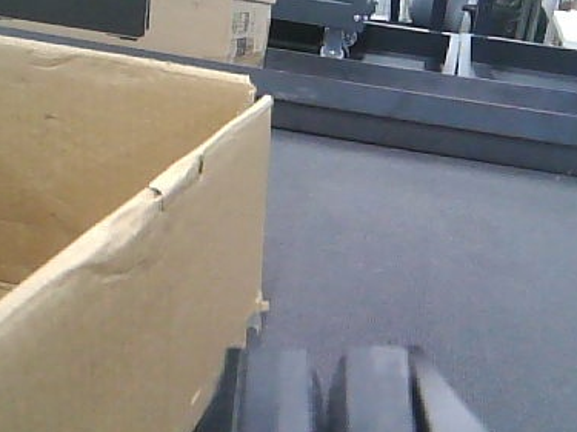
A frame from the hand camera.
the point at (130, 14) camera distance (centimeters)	107.1
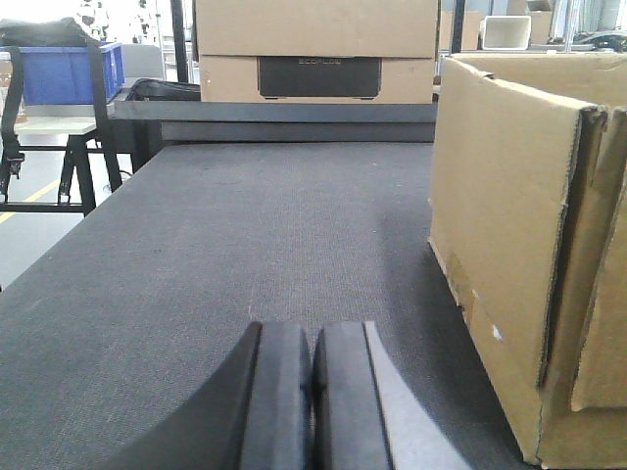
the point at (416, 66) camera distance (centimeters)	97.3
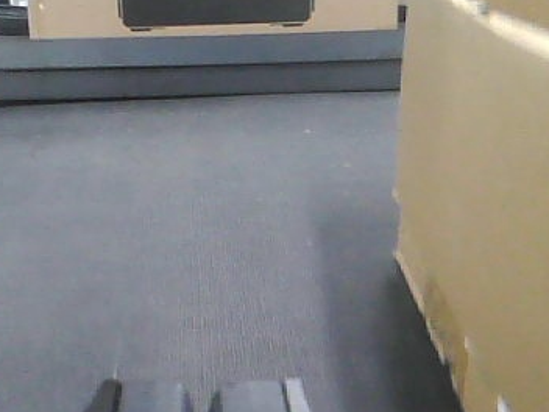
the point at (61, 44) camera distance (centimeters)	94.6
